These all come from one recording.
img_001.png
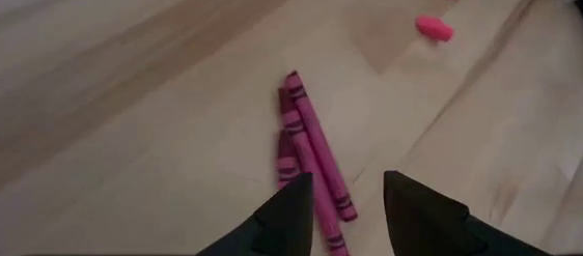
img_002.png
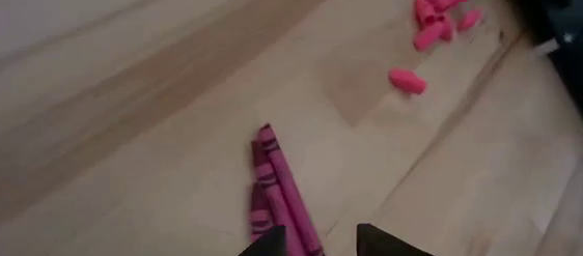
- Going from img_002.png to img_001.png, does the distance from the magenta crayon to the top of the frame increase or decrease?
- decrease
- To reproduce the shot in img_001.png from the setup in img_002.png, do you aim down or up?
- down
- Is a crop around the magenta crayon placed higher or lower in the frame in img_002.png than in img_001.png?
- lower
